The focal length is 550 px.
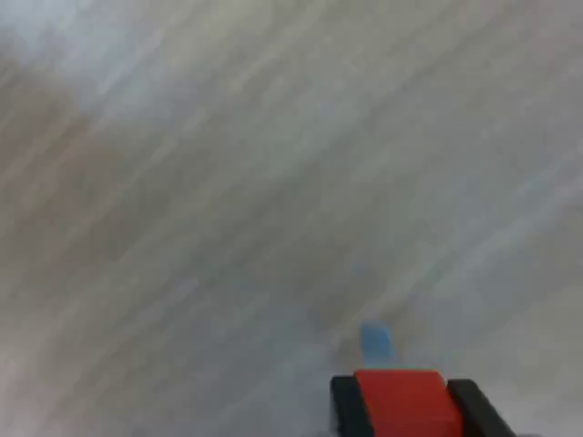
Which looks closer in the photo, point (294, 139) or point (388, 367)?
point (294, 139)

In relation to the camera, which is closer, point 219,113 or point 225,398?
point 219,113

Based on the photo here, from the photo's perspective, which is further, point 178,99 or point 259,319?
point 259,319

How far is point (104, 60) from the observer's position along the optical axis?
0.156 m

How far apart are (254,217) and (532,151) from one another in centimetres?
8.6

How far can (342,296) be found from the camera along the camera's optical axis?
0.181 metres

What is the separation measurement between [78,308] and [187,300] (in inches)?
1.34

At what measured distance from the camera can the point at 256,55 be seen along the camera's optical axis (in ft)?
0.516

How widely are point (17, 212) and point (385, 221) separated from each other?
4.39 inches

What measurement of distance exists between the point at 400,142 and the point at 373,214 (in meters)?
0.023

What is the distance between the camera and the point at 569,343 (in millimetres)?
189

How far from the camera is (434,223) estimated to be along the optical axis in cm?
17.4

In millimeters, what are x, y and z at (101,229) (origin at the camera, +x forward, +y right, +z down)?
(171, -58, 3)

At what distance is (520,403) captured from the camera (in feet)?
0.642

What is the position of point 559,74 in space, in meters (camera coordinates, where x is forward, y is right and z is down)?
(0.162, 0.077, -0.042)

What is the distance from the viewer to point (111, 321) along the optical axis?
18.0cm

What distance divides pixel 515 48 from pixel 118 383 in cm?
16.1

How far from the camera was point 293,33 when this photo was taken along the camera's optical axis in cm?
15.6

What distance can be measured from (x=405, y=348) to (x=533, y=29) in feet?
0.345

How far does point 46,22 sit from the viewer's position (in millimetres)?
153

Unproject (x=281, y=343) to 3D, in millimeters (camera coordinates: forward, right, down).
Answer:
(185, -3, 41)
